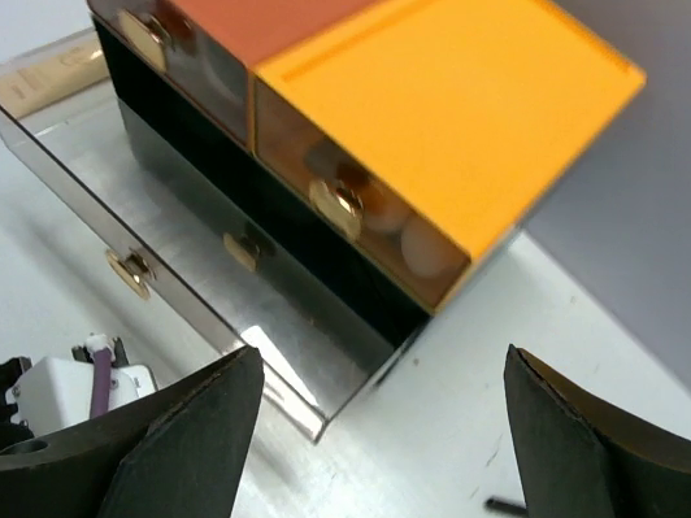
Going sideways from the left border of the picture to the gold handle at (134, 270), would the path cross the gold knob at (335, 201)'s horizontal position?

no

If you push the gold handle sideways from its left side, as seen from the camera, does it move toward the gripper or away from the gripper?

toward the gripper

